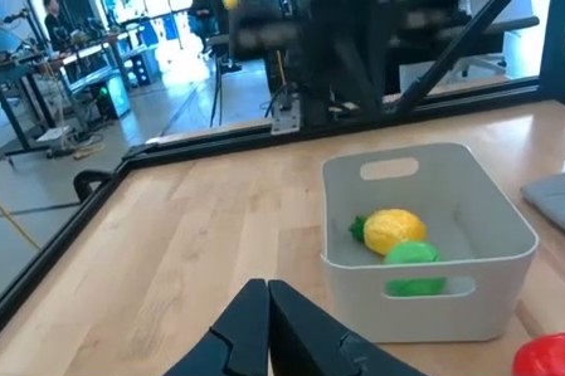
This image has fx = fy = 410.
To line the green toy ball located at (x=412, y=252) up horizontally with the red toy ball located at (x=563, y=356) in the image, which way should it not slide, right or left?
Left

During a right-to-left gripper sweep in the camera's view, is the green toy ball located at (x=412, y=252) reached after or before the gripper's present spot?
Before

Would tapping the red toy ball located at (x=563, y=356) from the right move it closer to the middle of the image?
Yes

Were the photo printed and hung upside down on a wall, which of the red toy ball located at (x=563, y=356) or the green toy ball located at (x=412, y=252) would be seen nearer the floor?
The green toy ball

